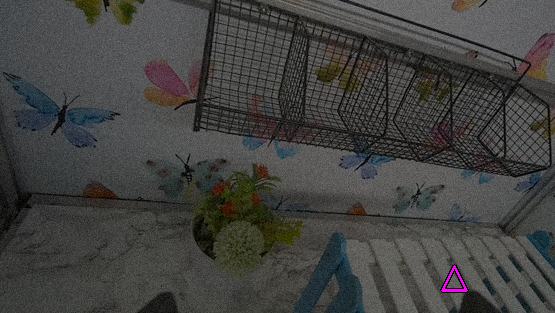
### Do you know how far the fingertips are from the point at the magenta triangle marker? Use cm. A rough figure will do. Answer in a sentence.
It's 24 centimetres.

